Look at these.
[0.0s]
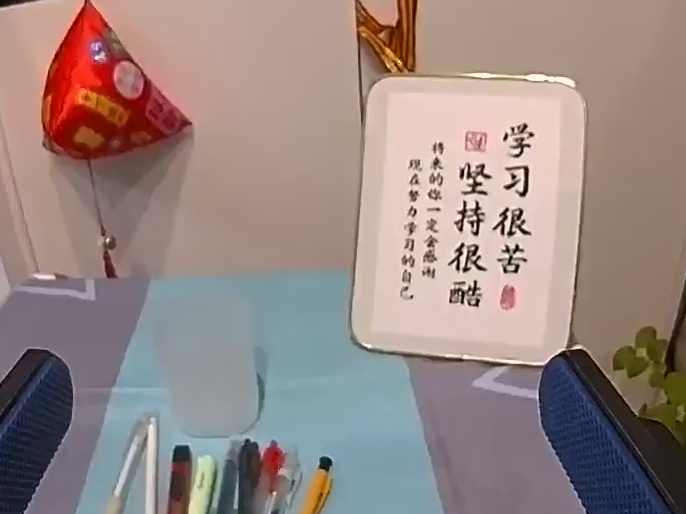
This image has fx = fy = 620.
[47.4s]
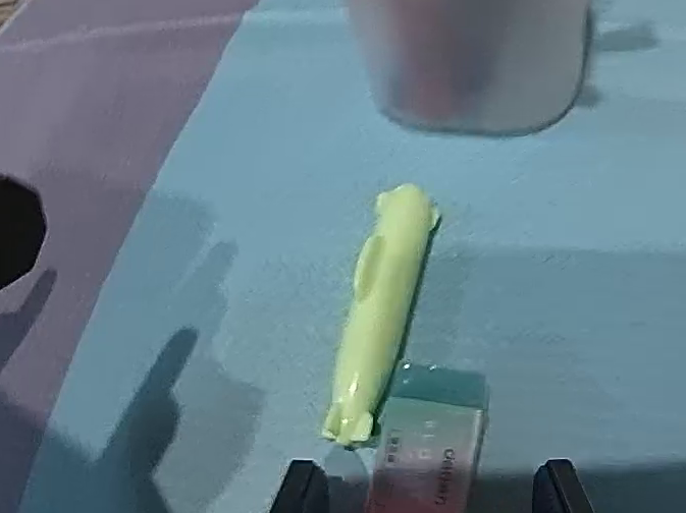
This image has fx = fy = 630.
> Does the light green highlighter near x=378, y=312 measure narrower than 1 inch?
Yes.
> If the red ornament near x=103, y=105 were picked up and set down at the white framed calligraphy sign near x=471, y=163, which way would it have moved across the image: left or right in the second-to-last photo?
Right.
